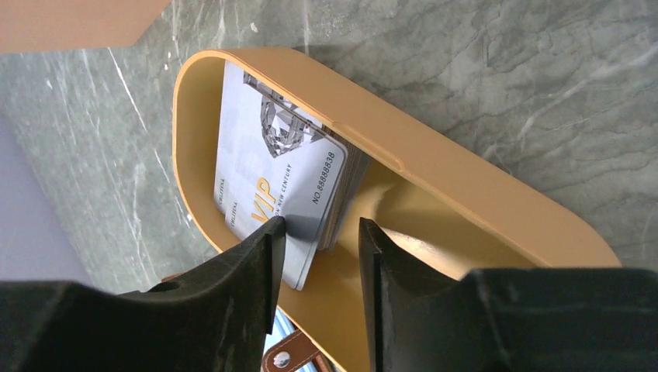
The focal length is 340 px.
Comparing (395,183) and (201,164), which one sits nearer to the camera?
(395,183)

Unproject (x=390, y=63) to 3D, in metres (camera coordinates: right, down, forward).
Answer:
(0.021, -0.047, 0.130)

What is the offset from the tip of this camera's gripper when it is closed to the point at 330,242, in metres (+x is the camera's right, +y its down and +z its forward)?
(0.003, 0.008, 0.006)

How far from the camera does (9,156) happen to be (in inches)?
23.59

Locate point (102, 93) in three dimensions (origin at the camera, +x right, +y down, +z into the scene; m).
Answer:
(-0.210, -0.082, 0.300)

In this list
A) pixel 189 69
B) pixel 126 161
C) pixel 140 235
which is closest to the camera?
pixel 189 69

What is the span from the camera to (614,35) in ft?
0.294

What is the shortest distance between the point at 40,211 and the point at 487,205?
2.600 feet

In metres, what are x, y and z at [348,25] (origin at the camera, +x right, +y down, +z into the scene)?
(0.005, -0.064, 0.135)

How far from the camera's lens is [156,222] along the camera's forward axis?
13.07 inches

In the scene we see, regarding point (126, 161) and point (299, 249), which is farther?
point (126, 161)

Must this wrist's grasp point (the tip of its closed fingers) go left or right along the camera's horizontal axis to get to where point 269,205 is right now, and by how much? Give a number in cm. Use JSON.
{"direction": "left", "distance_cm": 2.3}

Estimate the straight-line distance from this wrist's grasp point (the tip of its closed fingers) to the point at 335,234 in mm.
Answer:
10

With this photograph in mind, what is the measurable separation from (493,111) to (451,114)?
0.014 m

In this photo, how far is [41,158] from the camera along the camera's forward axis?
0.527 m

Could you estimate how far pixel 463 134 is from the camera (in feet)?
0.403

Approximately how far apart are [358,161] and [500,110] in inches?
2.08

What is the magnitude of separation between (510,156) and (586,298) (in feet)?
0.308

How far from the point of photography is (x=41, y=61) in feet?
1.193

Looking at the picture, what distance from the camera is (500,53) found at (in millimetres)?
107

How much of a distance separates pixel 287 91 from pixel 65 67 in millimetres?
345

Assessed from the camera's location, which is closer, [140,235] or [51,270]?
[140,235]

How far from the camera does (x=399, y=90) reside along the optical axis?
0.131 metres

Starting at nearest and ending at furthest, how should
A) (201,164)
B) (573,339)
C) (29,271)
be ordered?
1. (573,339)
2. (201,164)
3. (29,271)

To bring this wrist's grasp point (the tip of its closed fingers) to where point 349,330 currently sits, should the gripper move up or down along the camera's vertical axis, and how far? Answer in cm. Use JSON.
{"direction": "down", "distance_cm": 4.9}

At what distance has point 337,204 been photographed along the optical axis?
5.33 inches

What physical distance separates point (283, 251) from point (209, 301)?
0.273 feet
